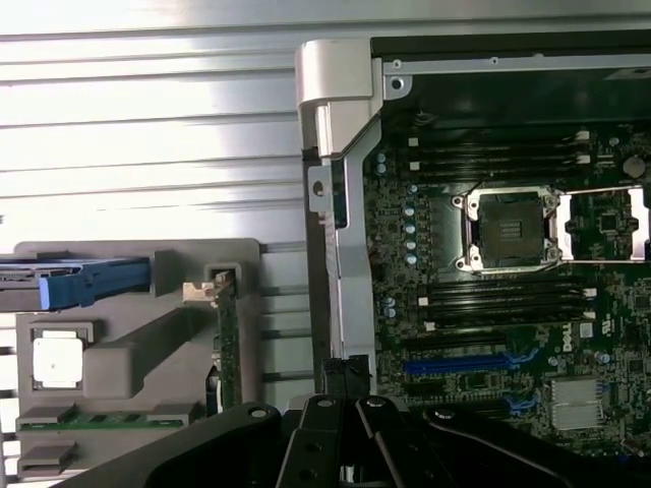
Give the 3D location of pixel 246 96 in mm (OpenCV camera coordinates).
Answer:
(-71, -139, 364)

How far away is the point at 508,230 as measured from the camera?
13.87 inches

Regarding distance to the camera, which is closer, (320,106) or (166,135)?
(320,106)

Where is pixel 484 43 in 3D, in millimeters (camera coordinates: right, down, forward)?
(80, -103, 198)

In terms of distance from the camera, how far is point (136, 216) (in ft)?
1.198

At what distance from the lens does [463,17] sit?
1.192 ft

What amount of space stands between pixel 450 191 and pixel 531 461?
29.5 centimetres

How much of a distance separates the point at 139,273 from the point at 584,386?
390 mm

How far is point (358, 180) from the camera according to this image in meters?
0.215

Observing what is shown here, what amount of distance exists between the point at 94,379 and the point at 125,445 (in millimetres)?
182

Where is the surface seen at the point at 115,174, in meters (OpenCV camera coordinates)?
(-0.192, -0.068, 0.364)

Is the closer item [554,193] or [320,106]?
[320,106]

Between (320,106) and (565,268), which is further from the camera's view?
(565,268)

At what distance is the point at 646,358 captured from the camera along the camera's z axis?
362mm

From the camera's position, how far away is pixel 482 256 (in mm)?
352

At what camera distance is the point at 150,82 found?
0.362m

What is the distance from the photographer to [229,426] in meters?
0.093

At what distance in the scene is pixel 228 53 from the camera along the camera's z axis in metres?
0.363

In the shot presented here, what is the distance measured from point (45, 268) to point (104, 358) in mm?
60

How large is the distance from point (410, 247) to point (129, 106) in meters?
0.283

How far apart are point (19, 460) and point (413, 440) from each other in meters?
0.402
